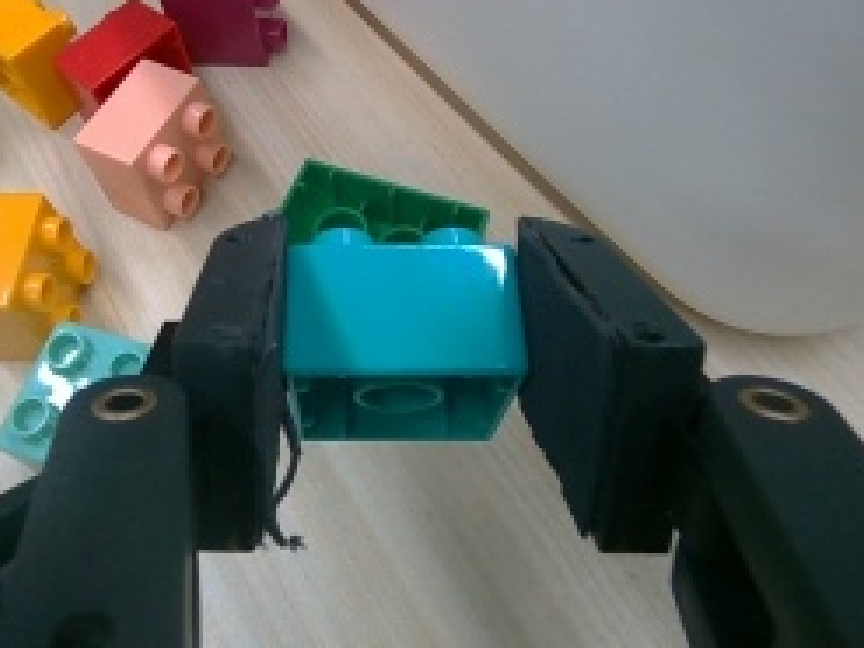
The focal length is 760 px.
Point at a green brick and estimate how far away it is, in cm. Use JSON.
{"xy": [383, 204], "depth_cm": 18.6}
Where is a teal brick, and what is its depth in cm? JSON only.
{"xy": [400, 324], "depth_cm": 9.6}
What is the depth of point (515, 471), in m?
0.170
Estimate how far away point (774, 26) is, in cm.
11.4
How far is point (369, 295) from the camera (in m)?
0.098
